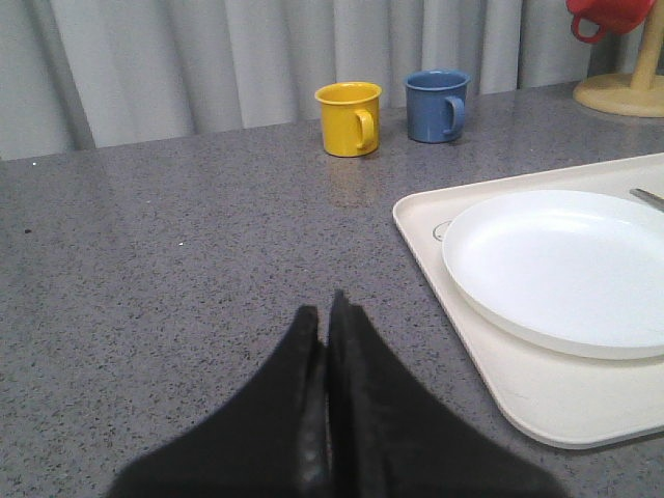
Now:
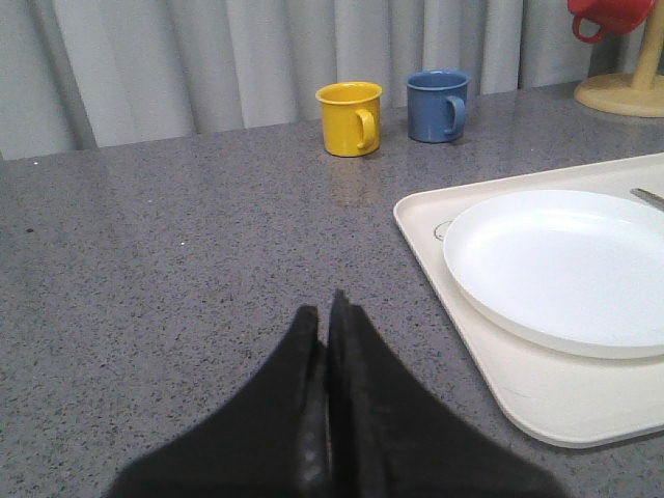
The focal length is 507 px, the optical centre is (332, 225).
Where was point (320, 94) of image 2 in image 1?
[318, 95]
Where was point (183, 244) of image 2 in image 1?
[181, 244]
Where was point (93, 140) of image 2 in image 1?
[92, 141]
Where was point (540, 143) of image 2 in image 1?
[539, 143]
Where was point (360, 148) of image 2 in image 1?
[359, 149]
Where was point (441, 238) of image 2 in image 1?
[440, 238]
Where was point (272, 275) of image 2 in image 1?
[271, 276]
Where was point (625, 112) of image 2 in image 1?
[624, 112]
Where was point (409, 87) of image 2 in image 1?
[408, 87]
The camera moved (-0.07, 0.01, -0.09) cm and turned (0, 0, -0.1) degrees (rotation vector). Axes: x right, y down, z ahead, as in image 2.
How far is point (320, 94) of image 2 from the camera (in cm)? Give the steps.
Same point in image 1: (318, 95)
Lens distortion: small
With the camera's turn undone = (318, 95) rotated by (0, 0, 0.1) degrees = (318, 95)
Shift in x = 318 - 320 = -2 px, too small to triangulate
Depth by eye ≈ 59.8 cm
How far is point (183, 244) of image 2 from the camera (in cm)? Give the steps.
Same point in image 1: (181, 244)
Lens distortion: small
With the camera's turn undone = (181, 244) rotated by (0, 0, 0.1) degrees = (181, 244)
Shift in x = 181 - 183 = -2 px, too small to triangulate
Depth by eye ≈ 46.1 cm
